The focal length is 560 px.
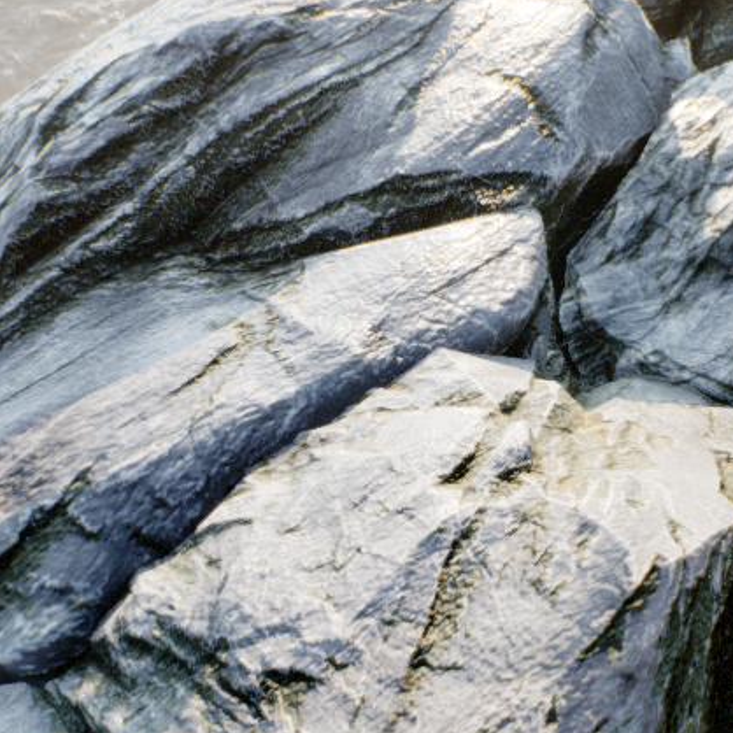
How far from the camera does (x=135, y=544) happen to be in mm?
5402

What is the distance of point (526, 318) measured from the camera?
5591mm

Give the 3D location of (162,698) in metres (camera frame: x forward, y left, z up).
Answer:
(3.92, 1.33, -2.20)

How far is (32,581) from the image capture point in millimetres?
5422

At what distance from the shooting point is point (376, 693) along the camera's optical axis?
2903 millimetres

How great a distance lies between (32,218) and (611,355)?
9.04m

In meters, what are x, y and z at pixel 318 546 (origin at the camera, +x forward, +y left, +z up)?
(3.77, 0.30, -1.18)

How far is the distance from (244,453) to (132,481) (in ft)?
3.79

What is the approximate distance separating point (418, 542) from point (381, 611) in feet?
1.37

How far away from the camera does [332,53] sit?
973 cm

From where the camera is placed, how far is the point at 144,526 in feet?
17.9

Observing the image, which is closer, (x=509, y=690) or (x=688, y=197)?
(x=509, y=690)

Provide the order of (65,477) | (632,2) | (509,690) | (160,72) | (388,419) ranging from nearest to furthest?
(509,690) → (388,419) → (65,477) → (632,2) → (160,72)

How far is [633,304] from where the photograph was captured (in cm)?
708

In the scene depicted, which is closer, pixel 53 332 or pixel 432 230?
pixel 432 230

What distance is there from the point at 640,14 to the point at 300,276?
7458mm

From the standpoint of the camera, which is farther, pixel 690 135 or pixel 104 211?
pixel 104 211

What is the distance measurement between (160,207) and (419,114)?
4339 millimetres

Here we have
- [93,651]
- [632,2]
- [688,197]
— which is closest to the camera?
[93,651]

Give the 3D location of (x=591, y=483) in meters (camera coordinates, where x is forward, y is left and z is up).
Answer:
(3.20, -1.33, -0.68)

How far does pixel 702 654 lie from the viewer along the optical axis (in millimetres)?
2665

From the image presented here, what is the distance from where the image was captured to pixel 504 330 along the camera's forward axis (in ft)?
17.8

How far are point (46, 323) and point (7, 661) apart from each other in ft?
17.5
